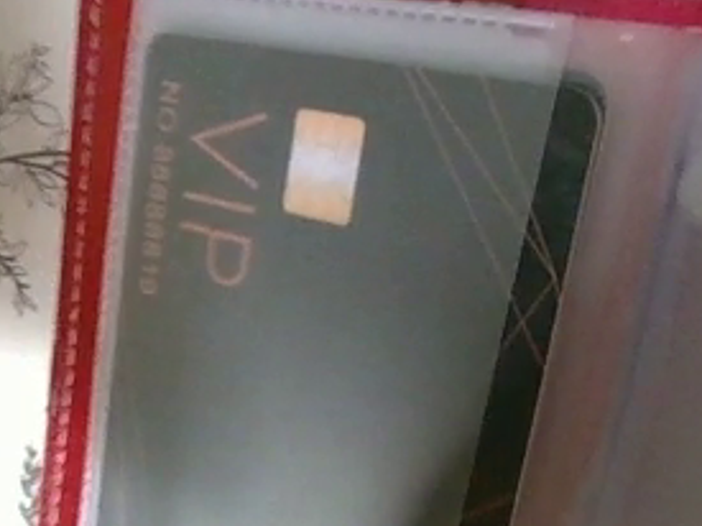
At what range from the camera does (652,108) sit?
0.092 meters

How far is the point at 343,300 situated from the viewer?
10.5 cm

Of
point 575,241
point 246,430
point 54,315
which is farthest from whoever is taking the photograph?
point 54,315

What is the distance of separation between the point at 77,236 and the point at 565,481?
70 millimetres

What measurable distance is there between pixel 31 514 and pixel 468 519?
0.264 ft

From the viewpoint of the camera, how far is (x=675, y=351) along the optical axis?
0.306ft

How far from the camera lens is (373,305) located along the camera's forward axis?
0.103m

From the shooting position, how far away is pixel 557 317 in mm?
94

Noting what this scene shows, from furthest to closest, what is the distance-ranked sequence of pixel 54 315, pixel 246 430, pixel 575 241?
pixel 54 315 → pixel 246 430 → pixel 575 241

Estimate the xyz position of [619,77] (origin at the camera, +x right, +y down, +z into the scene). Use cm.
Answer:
(2.4, -1.6, 9.3)

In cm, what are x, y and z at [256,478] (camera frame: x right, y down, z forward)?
(-1.1, 2.5, 11.4)

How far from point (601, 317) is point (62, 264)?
0.241ft

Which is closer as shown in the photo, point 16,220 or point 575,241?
point 575,241

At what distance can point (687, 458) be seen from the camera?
0.093 m

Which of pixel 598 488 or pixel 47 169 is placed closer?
pixel 598 488

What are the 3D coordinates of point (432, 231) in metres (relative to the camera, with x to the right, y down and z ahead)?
(0.008, -0.003, 0.099)

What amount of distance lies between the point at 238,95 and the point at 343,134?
0.048 feet

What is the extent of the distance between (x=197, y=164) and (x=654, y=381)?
0.056 metres

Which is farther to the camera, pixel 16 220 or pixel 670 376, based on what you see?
pixel 16 220

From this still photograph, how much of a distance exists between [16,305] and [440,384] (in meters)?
0.077

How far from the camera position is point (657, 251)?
0.305 ft

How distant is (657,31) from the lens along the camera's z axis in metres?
0.093

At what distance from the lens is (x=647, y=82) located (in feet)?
0.304
